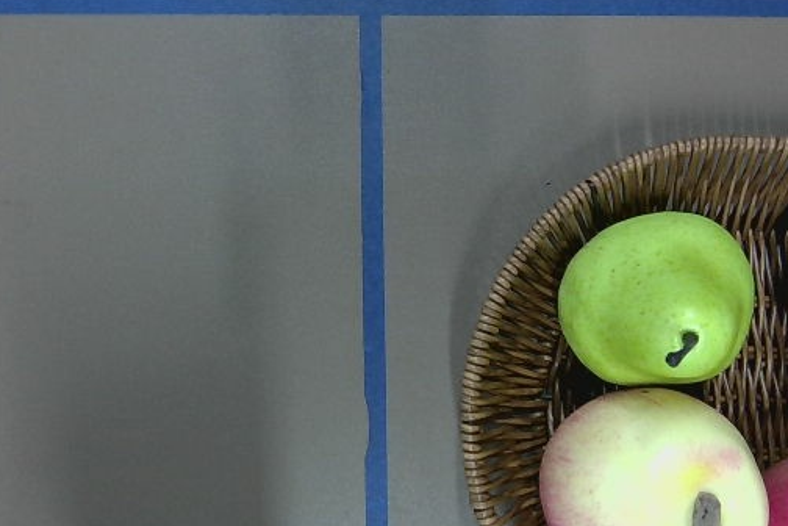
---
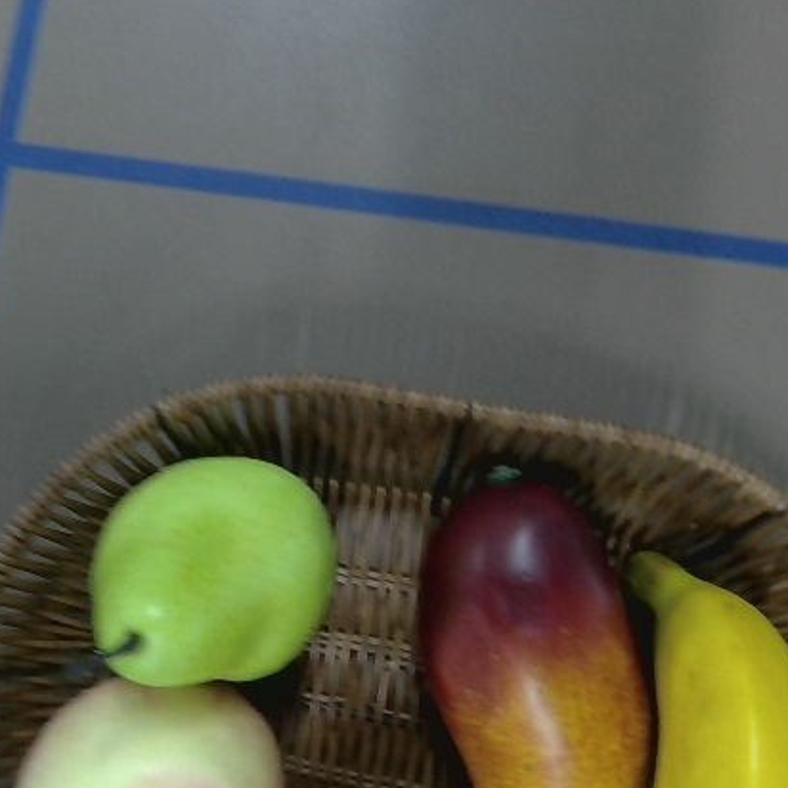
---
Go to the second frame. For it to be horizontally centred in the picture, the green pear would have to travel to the right.
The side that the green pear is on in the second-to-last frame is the right.
